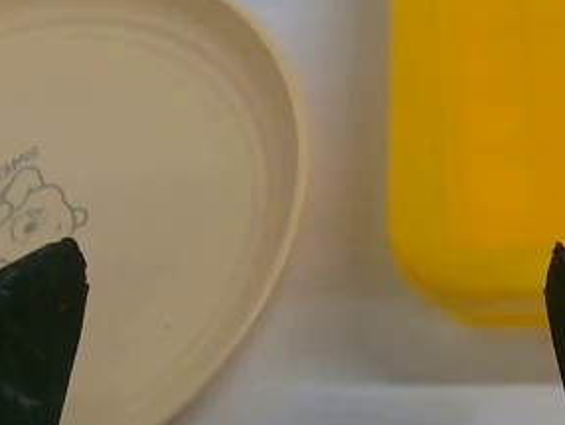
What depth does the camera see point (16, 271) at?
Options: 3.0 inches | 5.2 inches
5.2 inches
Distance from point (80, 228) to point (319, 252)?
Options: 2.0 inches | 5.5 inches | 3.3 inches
3.3 inches
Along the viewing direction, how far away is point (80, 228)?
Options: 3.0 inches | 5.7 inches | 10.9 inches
10.9 inches
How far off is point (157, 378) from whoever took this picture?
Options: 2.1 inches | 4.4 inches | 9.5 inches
9.5 inches
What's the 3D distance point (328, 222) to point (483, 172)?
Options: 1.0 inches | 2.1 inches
2.1 inches
